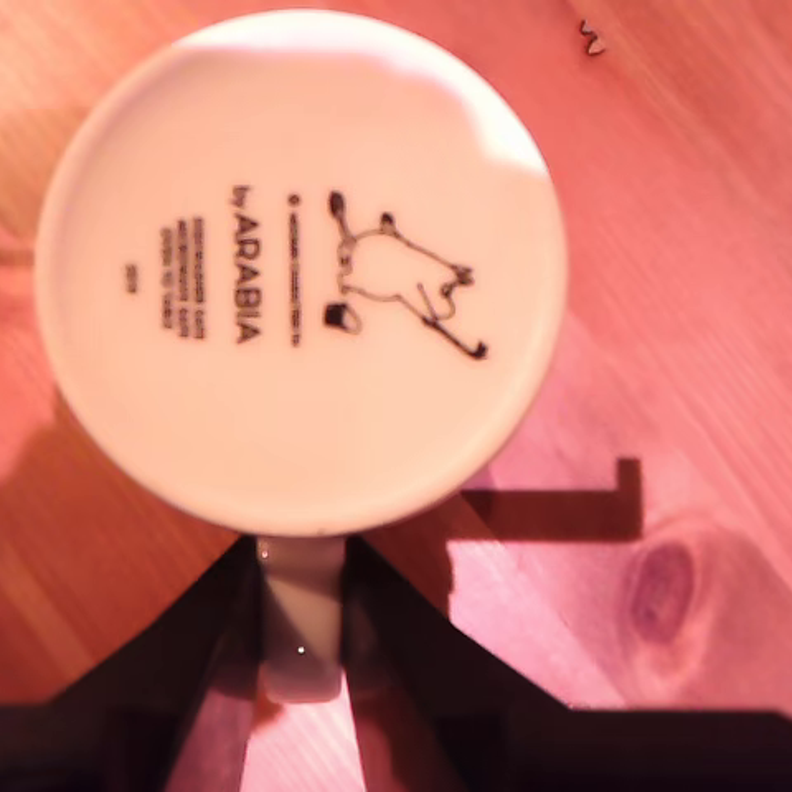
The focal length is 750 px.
A gripper closing on the cup needs an opening of about 6.6 centimeters.
Measured from the camera, the handle is 11.2 centimeters away.
The camera is separated from the cup by 9.7 centimeters.
The distance separating the handle located at 301,568 and the cup located at 301,268 is roughly 4.5 centimeters.
